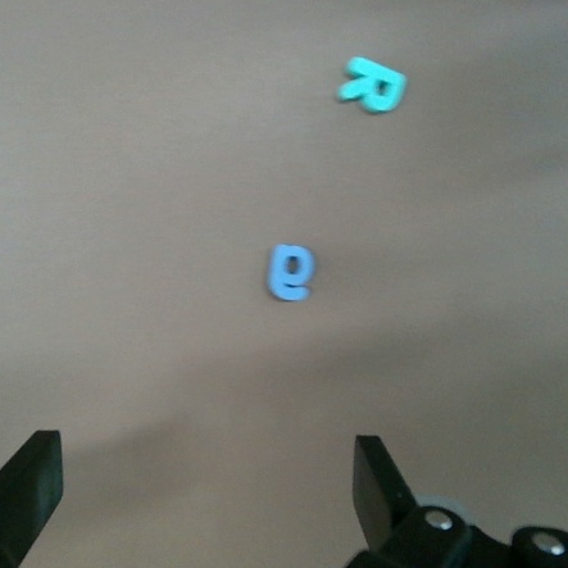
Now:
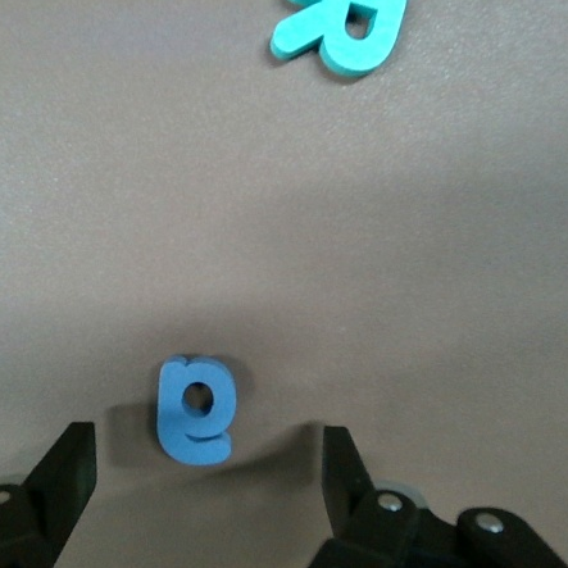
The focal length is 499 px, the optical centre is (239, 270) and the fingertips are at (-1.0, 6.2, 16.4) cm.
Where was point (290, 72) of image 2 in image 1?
[345, 108]
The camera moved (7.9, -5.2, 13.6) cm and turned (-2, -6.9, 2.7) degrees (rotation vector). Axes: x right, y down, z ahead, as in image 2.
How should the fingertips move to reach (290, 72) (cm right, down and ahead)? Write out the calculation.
In image 1: (345, 108)
Lens distortion: small
With the camera's turn undone = (345, 108) rotated by (2, 6.9, -2.7) degrees = (403, 76)
Parallax in x = 403 − 290 = 113 px
Pixels from centre = 403 − 239 = 164 px
Depth = (focal length × move right − pixels from centre × move ahead) ÷ parallax = (499 × 7.9 − 164 × 13.6) ÷ 113 = (3942.1 − 2230.4) ÷ 113 = 1711.7 ÷ 113 = 15.1 cm
Right of the camera = (x − centre x) × depth ÷ focal length = (290 − 239) × 15.1 ÷ 499 = 1.5 cm
Down from the camera = (y − centre y) × depth ÷ focal length = (72 − 270) × 15.1 ÷ 499 = -6.0 cm
From the fingertips = (right, down, depth) − fingertips = (1.5, -6.0, 15.1) − (-1.0, 6.2, 16.4) = (2.5, -12.2, -1.3) cm
Between the fingers? no
